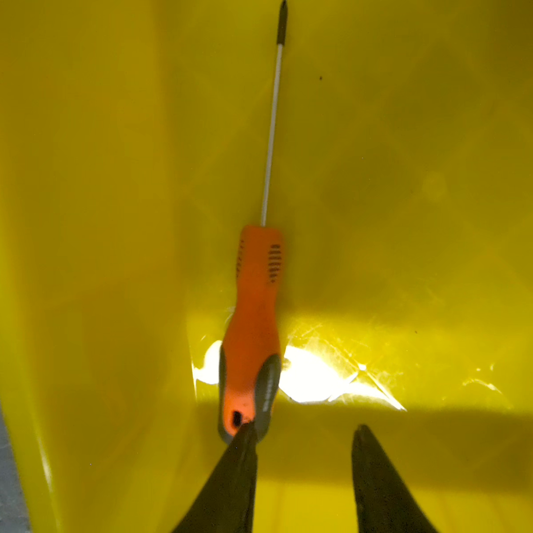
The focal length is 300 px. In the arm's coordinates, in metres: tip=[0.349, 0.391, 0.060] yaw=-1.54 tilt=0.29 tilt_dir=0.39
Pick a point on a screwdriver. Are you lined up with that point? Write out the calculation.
Screwdriver: at (255, 323)
Spot straight below the gripper: (313, 363)
Error right in the image: about -0.023 m
Error up in the image: about 0.021 m
Image right, in the arm's axes = (cos(yaw), sin(yaw)) = (cos(-1.54), sin(-1.54)) = (0.031, -1.000)
Image up, in the arm's axes = (-sin(yaw), cos(yaw)) = (1.000, 0.031)
Move = error right * image right + error up * image up = -0.023 * (0.031, -1.000) + 0.021 * (1.000, 0.031) = (0.020, 0.024) m
New position = tip + move = (0.349, 0.391) + (0.020, 0.024) = (0.369, 0.415) m
Distance to move = sqrt(0.020^2 + 0.024^2) = 0.031 m
Lined up (within 0.02 m)? 0.031 >= 0.02, so no
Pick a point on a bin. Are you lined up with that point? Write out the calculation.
Bin: at (497, 184)
Spot straight below the gripper: (313, 363)
Error right in the image: about 0.070 m
Error up in the image: about 0.073 m
Image right, in the arm's axes = (cos(yaw), sin(yaw)) = (cos(-1.54), sin(-1.54)) = (0.031, -1.000)
Image up, in the arm's axes = (-sin(yaw), cos(yaw)) = (1.000, 0.031)
Move = error right * image right + error up * image up = 0.070 * (0.031, -1.000) + 0.073 * (1.000, 0.031) = (0.075, -0.068) m
New position = tip + move = (0.349, 0.391) + (0.075, -0.068) = (0.424, 0.323) m
Distance to move = sqrt(0.075^2 + (-0.068)^2) = 0.101 m
Lined up (within 0.02 m)? 0.101 >= 0.02, so no
